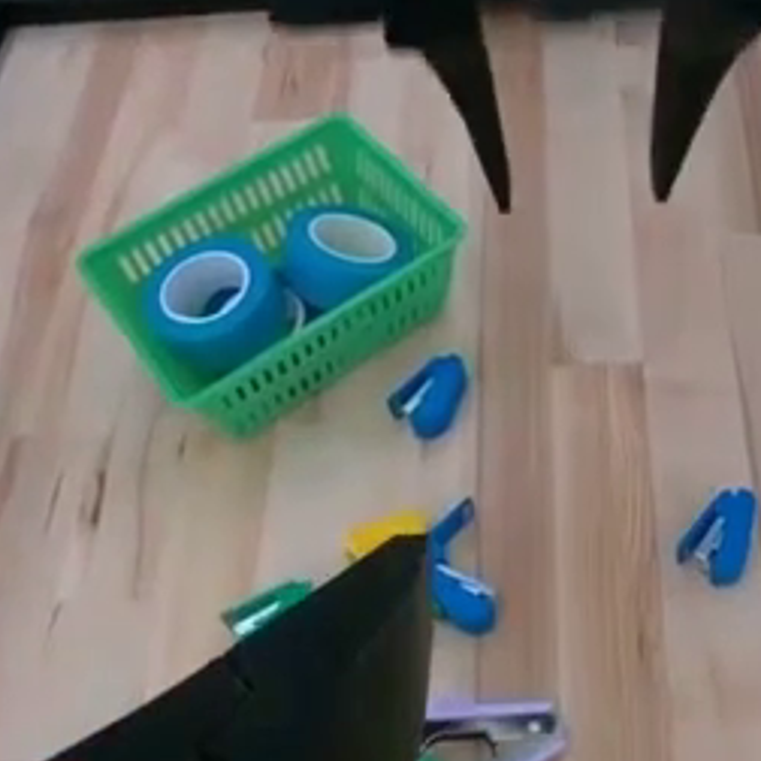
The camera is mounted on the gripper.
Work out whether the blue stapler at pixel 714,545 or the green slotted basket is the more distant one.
The green slotted basket
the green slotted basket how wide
15.3 centimeters
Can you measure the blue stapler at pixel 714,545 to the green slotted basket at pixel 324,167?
27.6 centimeters
